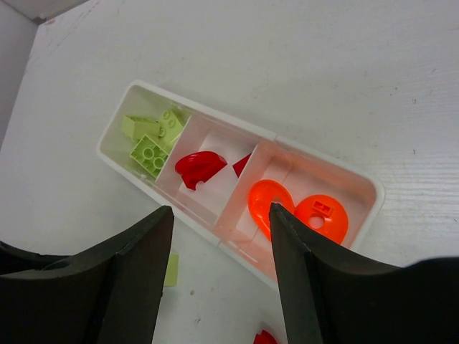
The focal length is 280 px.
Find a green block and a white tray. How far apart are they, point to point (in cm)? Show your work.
Green block: at (134, 125), depth ≈ 30.5 cm
White tray: at (214, 209), depth ≈ 29.7 cm
Difference in the image plane ≈ 12.4 cm
Depth difference = 30.5 - 29.7 = 0.8 cm
Straight-line distance = √(difference in the image plane² + depth difference²) = √(12.4² + 0.8²) = 12.4 cm
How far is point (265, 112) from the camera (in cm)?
30.0
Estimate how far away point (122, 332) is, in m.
0.08
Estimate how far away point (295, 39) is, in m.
0.30
